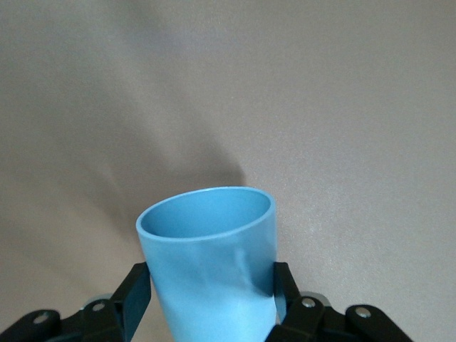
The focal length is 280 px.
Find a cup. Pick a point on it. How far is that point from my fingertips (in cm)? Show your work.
Where the fingertips would meet: pixel (211, 272), depth ≈ 16.4 cm
Cup: pixel (208, 240), depth ≈ 12.4 cm
Forward = object depth - fingertip depth = 12.4 - 16.4 = -4.0 cm
Right of the fingertips ≈ 0.1 cm
Down from the fingertips ≈ -2.9 cm
Straight-line distance = √(forward² + right² + down²) = √((-4.0)² + 0.1² + (-2.9)²) = 4.9 cm
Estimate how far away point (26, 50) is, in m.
0.177
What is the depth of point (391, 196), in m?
0.199
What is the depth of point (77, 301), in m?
0.202
